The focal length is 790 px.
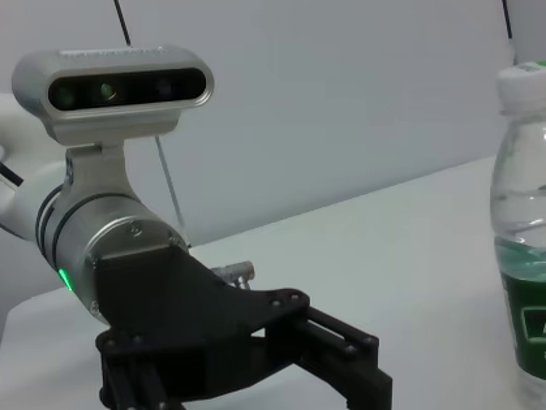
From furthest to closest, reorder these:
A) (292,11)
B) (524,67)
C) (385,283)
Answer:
1. (292,11)
2. (385,283)
3. (524,67)

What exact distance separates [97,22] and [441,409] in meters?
0.53

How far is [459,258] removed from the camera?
0.64 meters

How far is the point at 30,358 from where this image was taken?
2.138 feet

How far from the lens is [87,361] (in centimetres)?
61.8

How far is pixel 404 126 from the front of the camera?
88.6 centimetres

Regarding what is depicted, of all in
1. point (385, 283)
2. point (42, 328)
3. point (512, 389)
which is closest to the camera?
point (512, 389)

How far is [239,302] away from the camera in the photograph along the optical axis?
33.0 cm

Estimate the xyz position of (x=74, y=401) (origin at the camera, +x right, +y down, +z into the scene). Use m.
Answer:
(-0.139, 0.138, 0.555)

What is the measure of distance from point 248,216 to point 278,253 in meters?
0.12

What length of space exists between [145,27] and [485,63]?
37.7 cm

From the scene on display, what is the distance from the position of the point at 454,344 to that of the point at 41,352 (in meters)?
0.34

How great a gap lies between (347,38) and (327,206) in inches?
7.35

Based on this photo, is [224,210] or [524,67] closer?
[524,67]

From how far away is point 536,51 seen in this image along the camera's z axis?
84.9cm

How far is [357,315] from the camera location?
0.58 metres

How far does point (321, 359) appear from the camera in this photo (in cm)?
32.7

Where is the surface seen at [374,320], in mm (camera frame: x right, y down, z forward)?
(73, 83, 568)

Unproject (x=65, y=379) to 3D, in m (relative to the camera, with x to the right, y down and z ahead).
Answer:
(-0.156, 0.132, 0.595)

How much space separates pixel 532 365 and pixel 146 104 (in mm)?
227

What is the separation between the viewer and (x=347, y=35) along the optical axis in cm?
84.5

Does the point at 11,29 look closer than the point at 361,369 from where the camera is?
No

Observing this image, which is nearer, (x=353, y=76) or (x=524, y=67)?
(x=524, y=67)
